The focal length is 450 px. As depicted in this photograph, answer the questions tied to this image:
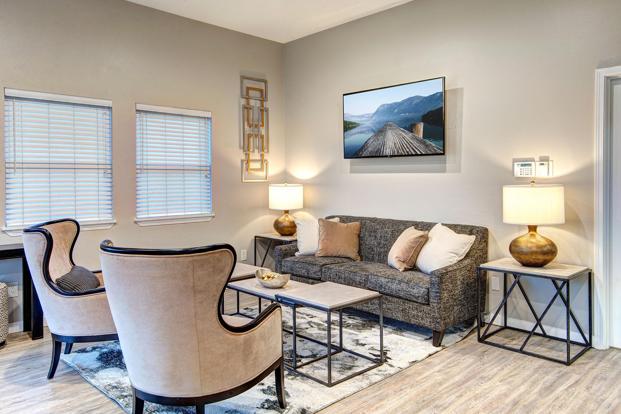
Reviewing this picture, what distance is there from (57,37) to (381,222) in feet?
11.0

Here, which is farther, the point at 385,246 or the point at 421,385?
the point at 385,246

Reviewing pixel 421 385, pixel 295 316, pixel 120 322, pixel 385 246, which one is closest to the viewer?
pixel 120 322

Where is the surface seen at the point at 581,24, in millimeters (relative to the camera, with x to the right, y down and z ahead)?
(1973, -1332, 3312)

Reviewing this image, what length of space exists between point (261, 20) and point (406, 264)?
3005 mm

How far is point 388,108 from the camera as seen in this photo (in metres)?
4.51

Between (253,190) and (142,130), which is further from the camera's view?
(253,190)

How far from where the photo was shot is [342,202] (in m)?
5.12

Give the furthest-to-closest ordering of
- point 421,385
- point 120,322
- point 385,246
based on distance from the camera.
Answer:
point 385,246 → point 421,385 → point 120,322

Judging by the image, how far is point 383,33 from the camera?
4605 millimetres

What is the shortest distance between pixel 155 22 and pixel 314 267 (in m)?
2.91

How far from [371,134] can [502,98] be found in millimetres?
1353

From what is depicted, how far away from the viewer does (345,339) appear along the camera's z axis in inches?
134

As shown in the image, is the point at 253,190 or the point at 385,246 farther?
the point at 253,190

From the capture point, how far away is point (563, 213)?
3215mm

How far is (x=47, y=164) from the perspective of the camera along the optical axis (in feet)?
12.9

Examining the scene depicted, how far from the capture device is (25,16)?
3729mm

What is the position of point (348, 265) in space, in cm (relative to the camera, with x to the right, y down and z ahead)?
(34, 53, 413)

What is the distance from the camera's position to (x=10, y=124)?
12.2ft

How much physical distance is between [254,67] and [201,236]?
82.4 inches

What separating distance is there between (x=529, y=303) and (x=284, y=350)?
1.93 meters

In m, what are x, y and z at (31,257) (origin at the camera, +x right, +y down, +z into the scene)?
(-1.68, 0.30, 2.72)

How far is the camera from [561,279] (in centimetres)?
300
